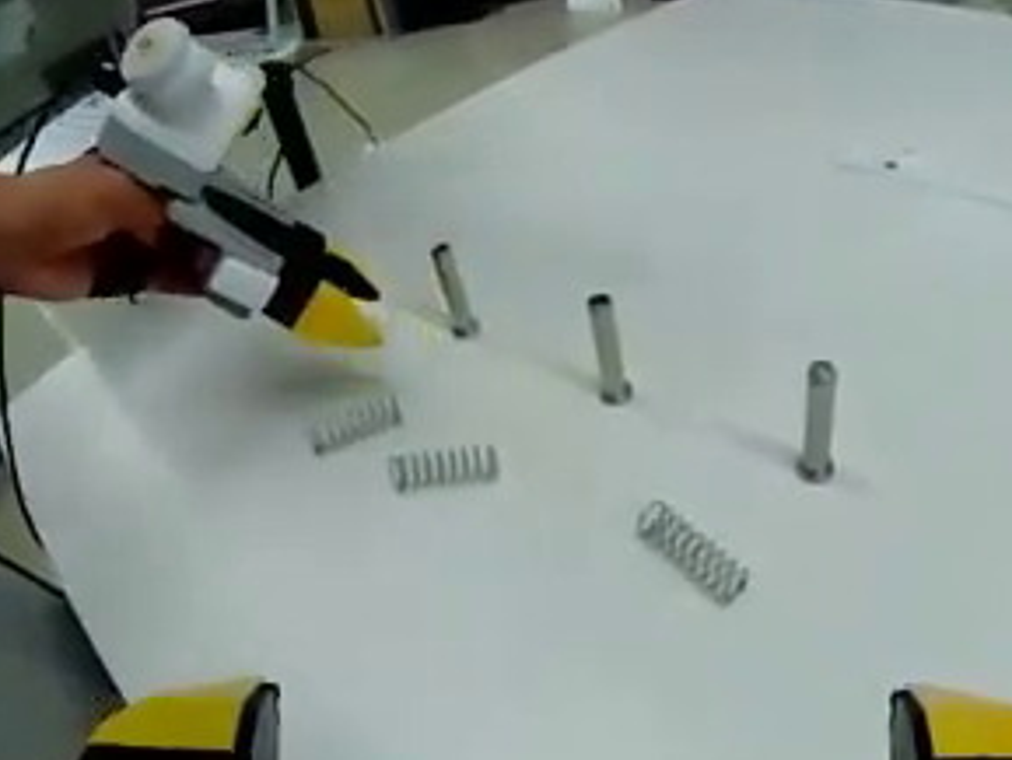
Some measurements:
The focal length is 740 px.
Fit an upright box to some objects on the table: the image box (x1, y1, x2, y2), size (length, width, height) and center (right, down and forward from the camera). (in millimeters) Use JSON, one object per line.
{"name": "metal cylindrical pin", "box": [798, 361, 837, 483], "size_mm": [14, 7, 56], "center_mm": [127, 20, 281]}

